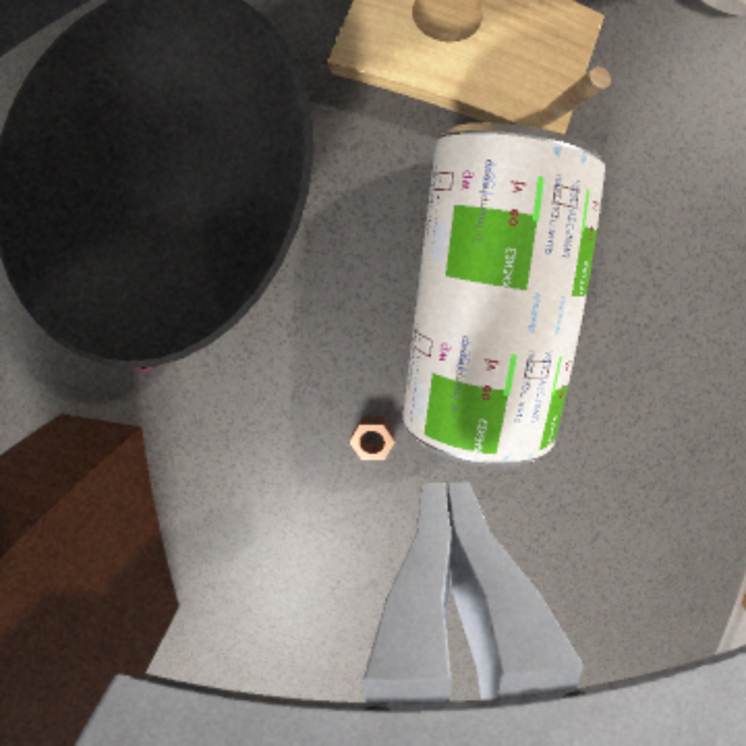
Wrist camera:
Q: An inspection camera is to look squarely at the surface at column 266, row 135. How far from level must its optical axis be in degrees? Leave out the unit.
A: 53
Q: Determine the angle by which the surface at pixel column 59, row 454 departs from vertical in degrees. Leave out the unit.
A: 0
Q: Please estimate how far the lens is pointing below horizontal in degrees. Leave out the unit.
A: 72
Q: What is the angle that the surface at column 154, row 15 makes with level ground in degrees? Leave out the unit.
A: 66
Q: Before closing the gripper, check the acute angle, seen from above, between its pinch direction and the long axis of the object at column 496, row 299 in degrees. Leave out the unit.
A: 82
